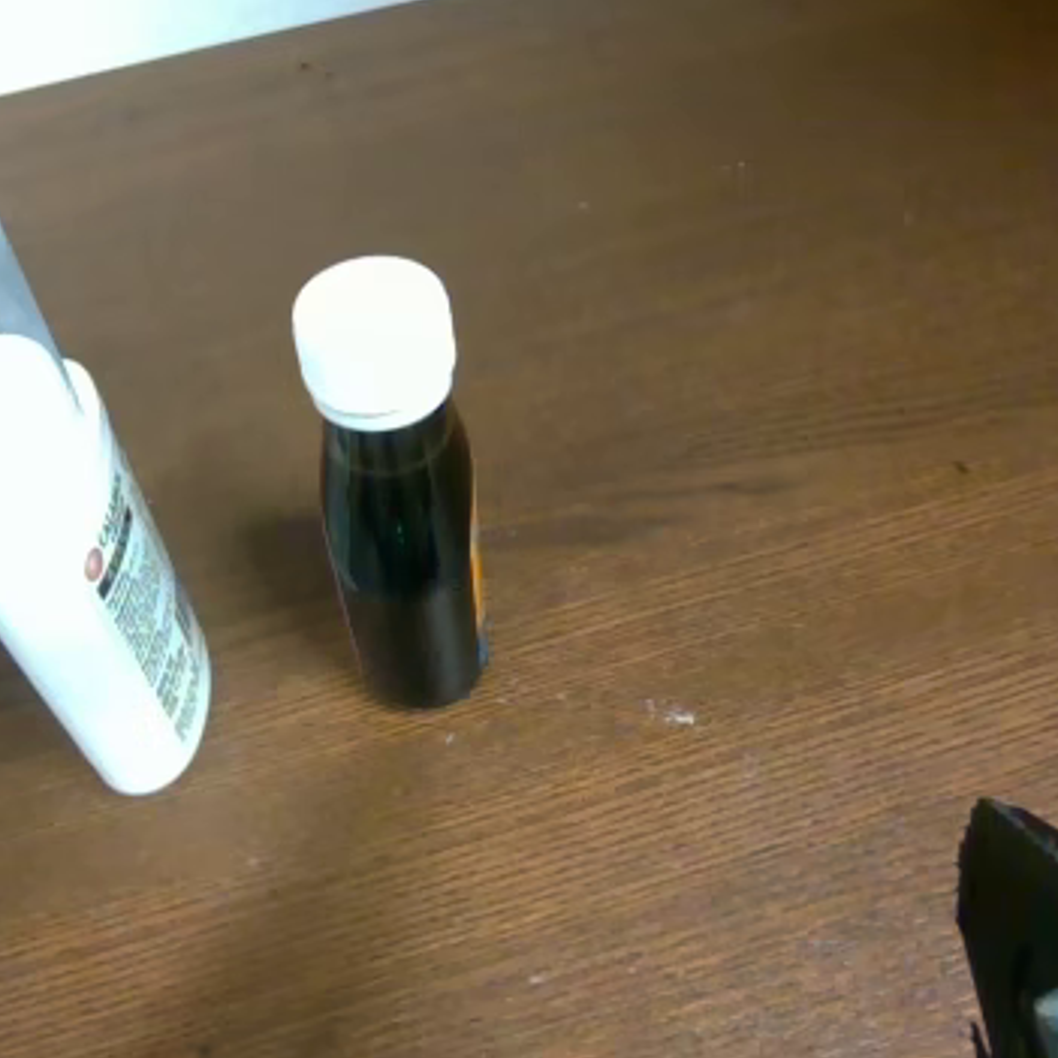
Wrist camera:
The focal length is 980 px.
If paper is unrolled rightward across the image from beyond both, which of the white cap near (x=372, y=305) or the whitish translucent bottle near (x=43, y=522) vanishes under it second?
The white cap.
From the camera's view, is it untrue that the whitish translucent bottle near (x=43, y=522) is not to the left of the white cap near (x=372, y=305)?
Yes.
